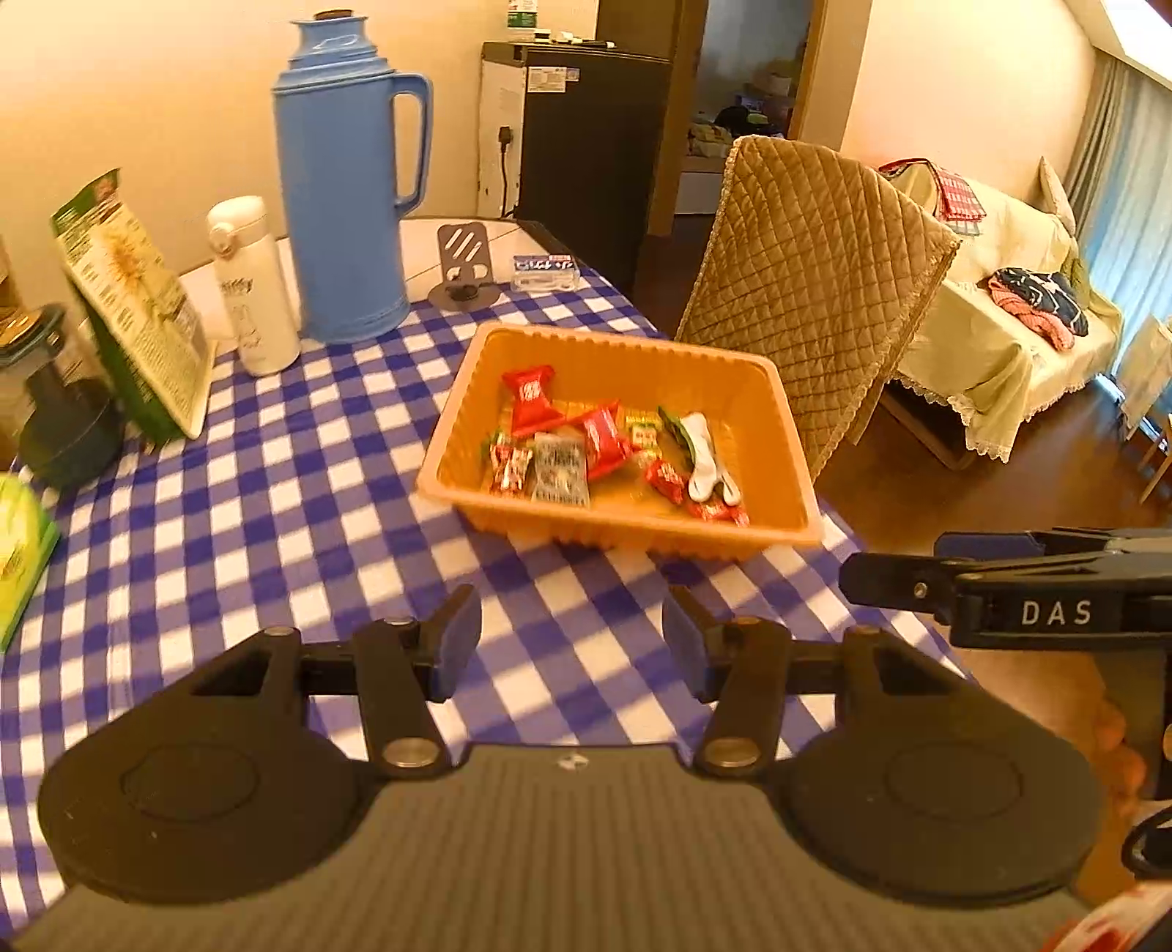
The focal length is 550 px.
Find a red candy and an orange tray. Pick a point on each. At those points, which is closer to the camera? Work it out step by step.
Red candy: pixel (608, 451), depth: about 42.3 cm
Orange tray: pixel (738, 391), depth: about 48.9 cm
Depths: 42.3 < 48.9
Closer: red candy
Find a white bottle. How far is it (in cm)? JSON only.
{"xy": [246, 262], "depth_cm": 41.8}
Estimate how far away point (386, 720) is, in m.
0.066
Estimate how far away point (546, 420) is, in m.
0.467
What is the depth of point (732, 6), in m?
2.798
